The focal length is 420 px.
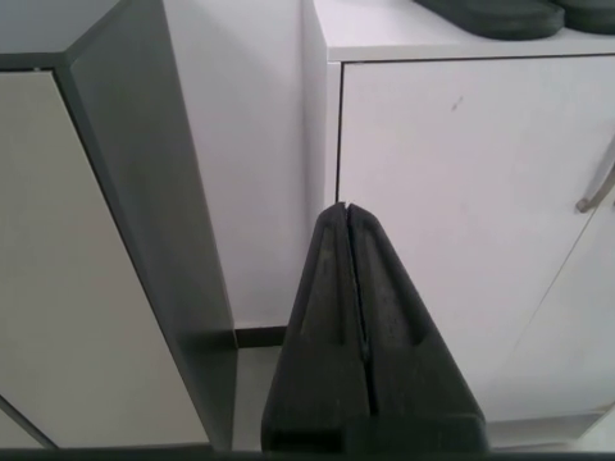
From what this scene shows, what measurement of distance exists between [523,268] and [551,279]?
34 millimetres

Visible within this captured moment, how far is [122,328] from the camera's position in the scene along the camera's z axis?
373 millimetres

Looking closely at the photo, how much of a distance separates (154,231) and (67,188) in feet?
0.293

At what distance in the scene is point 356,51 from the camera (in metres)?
0.231

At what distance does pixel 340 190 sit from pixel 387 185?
33mm

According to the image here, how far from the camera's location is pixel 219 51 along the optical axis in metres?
0.430

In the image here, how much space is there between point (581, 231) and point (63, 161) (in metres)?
0.376

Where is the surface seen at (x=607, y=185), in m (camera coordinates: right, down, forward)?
(0.208, -0.031, 0.286)

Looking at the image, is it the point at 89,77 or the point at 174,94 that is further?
the point at 174,94

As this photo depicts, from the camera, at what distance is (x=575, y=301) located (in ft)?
1.246

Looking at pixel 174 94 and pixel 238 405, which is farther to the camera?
pixel 238 405

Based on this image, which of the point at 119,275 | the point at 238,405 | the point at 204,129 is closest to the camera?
the point at 119,275

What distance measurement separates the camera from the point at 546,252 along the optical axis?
1.102 feet

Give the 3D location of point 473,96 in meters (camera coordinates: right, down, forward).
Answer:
(0.099, -0.080, 0.250)

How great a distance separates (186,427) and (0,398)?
196 mm

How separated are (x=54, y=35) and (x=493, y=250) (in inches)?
13.26

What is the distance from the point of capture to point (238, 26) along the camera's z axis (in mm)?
416

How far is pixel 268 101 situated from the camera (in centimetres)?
46.6

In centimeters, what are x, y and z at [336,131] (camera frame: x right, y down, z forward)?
(1.8, -6.2, 26.3)

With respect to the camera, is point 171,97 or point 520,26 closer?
point 520,26

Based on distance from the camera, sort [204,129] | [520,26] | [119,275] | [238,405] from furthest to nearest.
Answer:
[238,405]
[204,129]
[119,275]
[520,26]

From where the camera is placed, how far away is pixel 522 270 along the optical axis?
1.139ft

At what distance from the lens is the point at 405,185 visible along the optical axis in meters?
0.288
